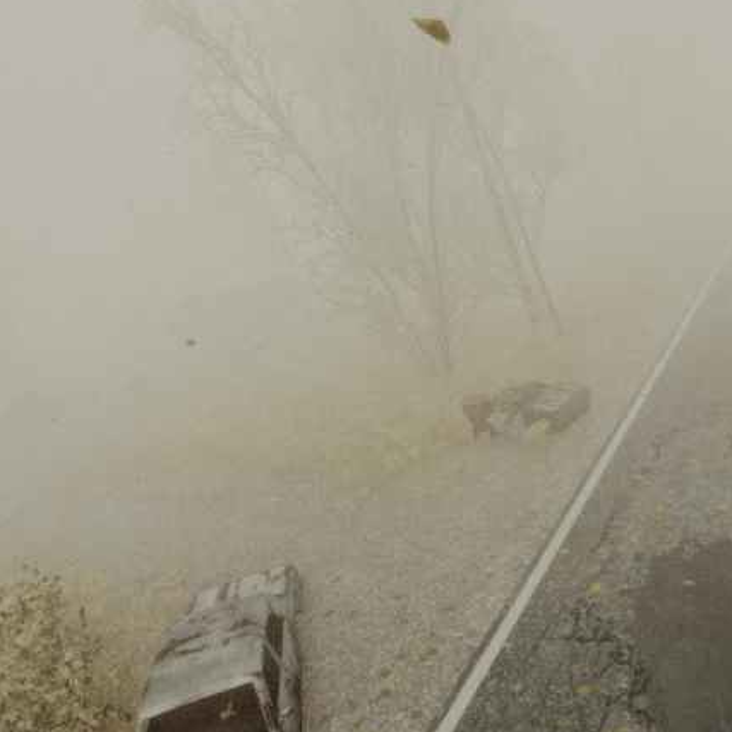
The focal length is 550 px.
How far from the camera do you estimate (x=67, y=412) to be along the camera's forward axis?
2675 centimetres

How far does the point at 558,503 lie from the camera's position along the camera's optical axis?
9153 millimetres

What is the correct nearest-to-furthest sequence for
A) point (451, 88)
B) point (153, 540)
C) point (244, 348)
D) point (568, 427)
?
1. point (568, 427)
2. point (153, 540)
3. point (451, 88)
4. point (244, 348)

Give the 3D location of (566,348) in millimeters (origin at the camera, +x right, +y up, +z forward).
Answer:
(5624, 535, 15227)

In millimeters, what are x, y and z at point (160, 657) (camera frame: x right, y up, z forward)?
(-2397, -3362, 6899)

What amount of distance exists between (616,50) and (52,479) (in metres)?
29.6

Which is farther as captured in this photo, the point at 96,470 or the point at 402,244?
the point at 96,470

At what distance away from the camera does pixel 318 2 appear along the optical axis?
20338mm

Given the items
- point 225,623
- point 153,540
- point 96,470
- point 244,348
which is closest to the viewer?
point 225,623

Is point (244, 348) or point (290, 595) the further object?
point (244, 348)

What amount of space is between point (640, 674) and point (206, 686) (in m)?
4.53

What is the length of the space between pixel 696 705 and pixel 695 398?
648 centimetres

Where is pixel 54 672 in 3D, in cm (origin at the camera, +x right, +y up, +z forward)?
(-383, -373, 732)

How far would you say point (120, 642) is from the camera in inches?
383

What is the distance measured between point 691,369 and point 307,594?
896 centimetres

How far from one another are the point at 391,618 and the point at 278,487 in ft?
18.6

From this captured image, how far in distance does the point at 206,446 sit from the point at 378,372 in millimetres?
5455

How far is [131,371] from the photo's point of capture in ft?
105

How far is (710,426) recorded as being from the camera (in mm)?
9472

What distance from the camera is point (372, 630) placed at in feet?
26.1

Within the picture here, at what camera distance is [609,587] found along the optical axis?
707cm

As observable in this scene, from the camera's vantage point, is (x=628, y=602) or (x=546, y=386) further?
(x=546, y=386)

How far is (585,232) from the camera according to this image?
94.6 feet
